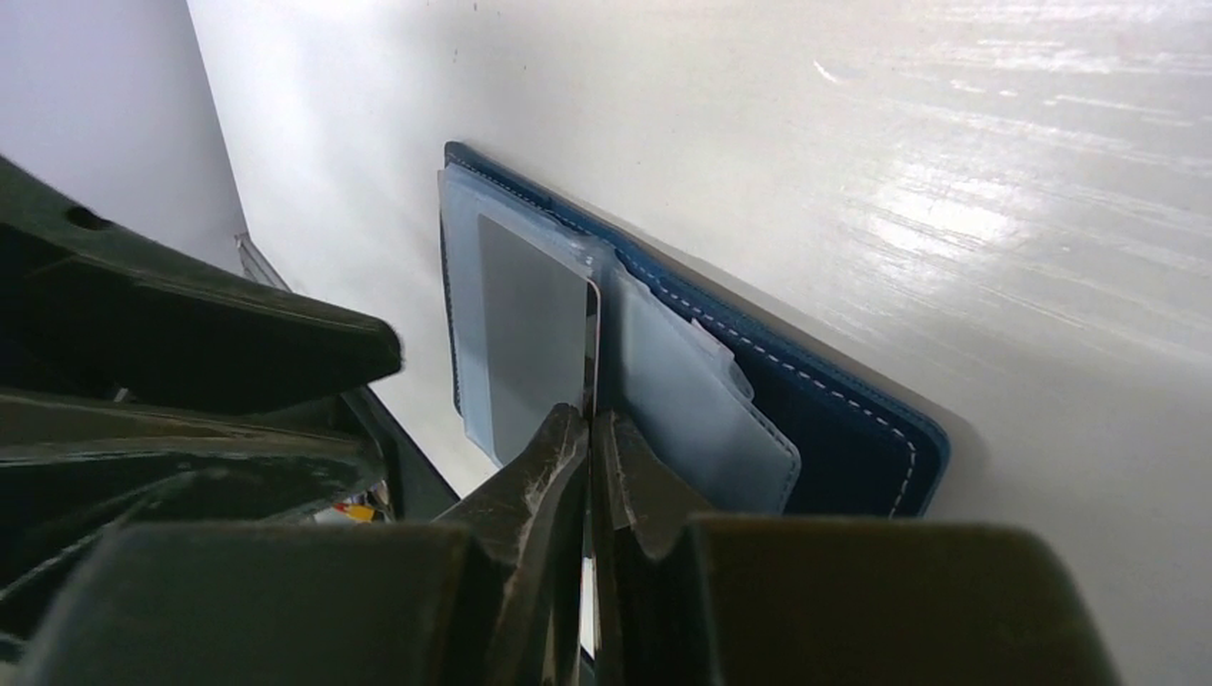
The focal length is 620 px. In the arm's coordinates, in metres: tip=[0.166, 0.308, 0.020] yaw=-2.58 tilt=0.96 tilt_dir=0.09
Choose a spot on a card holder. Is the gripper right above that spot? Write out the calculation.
Card holder: pixel (865, 446)
Spot straight below the gripper: (594, 414)
Gap right in the picture ~ 0.062 m
Gap up in the picture ~ 0.025 m, after correcting for the viewing angle (in raw pixels, the point is below the landing spot)
Picture right, in the arm's axes = (cos(yaw), sin(yaw)) = (cos(-2.58), sin(-2.58)) = (-0.846, -0.533)
Picture up, in the arm's axes = (-sin(yaw), cos(yaw)) = (0.533, -0.846)
Move = gap right * picture right + gap up * picture up = 0.062 * (-0.846, -0.533) + 0.025 * (0.533, -0.846) = (-0.039, -0.054) m
New position = tip + move = (0.166, 0.308) + (-0.039, -0.054) = (0.127, 0.254) m
Length of the move = sqrt((-0.039)**2 + (-0.054)**2) = 0.067 m
Lined up (within 0.02 m)? 0.067 >= 0.02, so no
